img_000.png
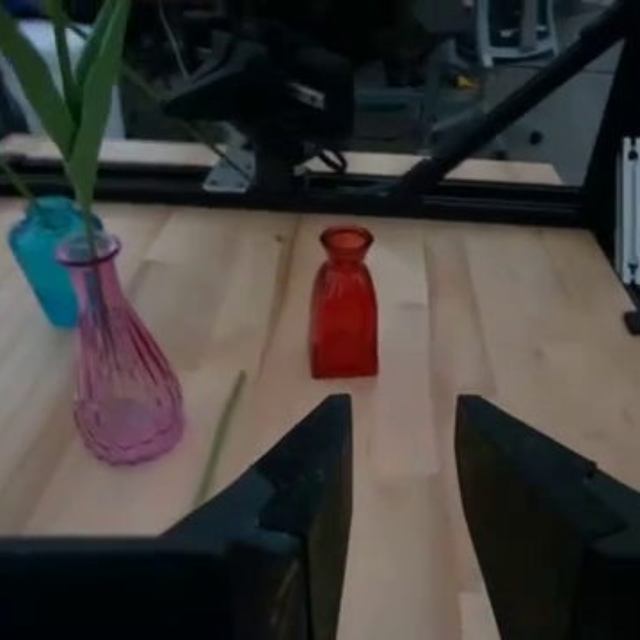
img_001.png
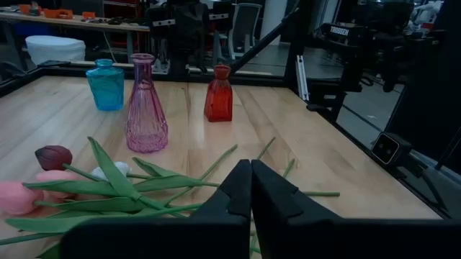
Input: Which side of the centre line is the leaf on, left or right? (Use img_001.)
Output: left
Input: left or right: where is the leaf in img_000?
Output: left
